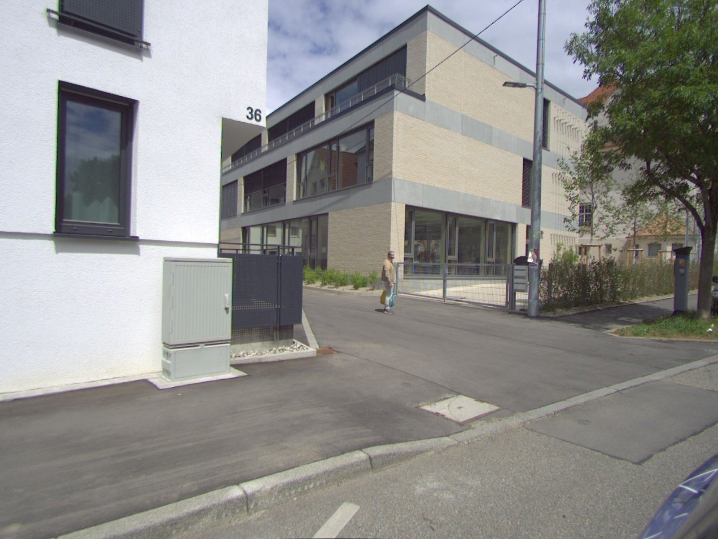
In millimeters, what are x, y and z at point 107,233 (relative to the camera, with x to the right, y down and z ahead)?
(-2952, -403, 5070)

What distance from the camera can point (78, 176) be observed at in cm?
495

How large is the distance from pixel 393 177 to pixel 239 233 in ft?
58.3

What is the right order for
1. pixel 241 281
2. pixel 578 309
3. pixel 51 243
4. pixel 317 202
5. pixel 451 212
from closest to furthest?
pixel 51 243, pixel 241 281, pixel 578 309, pixel 451 212, pixel 317 202

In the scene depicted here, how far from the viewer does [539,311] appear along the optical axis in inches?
482

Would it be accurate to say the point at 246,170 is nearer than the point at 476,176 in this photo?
No

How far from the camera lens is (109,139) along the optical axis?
5235 mm

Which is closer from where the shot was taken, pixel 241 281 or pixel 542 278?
pixel 241 281

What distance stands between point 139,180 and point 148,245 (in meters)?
0.75

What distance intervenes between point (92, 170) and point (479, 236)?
78.7 ft

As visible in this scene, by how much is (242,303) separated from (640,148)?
9.31 metres

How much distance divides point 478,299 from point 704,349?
25.1ft

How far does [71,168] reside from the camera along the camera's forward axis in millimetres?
4885

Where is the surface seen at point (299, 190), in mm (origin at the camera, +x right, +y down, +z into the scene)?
(-3413, -4349, 25200)

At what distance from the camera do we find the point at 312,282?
2045 centimetres

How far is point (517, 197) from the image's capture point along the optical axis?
24.4 metres

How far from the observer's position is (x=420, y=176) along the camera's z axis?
744 inches

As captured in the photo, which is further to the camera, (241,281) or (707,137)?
(707,137)

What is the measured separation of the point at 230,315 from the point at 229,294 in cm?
66

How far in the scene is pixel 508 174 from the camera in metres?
23.7

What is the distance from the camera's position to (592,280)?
14.0 m

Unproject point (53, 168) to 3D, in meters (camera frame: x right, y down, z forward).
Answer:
(-3.22, -1.02, 4.52)

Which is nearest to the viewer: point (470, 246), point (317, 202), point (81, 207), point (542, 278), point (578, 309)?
point (81, 207)
